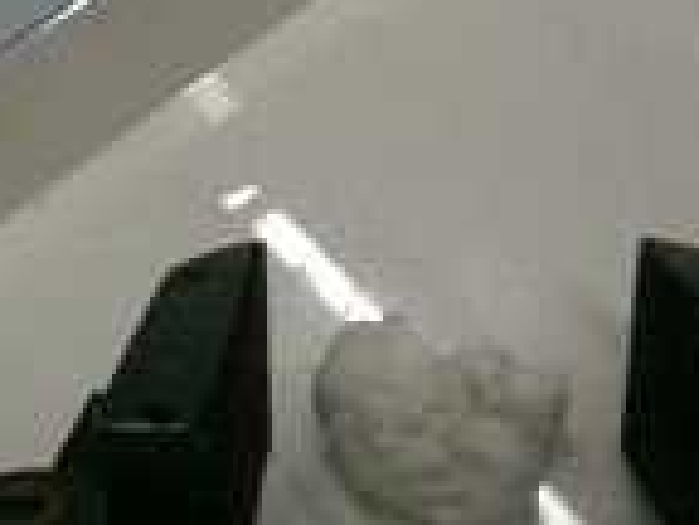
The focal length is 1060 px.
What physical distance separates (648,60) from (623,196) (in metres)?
0.021

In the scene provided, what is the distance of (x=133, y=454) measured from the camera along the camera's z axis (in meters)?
0.068

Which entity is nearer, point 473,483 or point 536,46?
point 473,483

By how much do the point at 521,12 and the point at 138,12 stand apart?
51 millimetres

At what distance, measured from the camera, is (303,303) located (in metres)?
0.126

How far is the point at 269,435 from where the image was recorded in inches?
4.47

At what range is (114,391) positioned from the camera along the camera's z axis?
73 millimetres

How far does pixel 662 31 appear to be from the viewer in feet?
0.448

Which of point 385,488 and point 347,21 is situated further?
point 347,21

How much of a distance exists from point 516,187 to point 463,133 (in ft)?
0.036

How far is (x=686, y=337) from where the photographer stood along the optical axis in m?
0.083

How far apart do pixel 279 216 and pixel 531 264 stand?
0.032 meters

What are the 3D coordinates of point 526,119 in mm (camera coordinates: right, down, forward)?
(23, -18, 134)

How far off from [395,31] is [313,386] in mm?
58

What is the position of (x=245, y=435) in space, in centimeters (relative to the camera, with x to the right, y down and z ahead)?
(-0.8, 1.4, 8.5)

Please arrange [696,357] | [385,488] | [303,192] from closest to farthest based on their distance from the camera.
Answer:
[696,357]
[385,488]
[303,192]

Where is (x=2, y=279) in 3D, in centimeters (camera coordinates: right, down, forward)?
(-4.4, 0.2, 13.5)

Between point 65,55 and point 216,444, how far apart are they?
0.252ft

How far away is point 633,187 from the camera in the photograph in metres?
0.126

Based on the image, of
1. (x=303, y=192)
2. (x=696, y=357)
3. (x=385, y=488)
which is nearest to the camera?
(x=696, y=357)

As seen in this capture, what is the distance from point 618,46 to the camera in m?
0.137

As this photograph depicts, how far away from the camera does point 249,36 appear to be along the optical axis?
14.7 cm
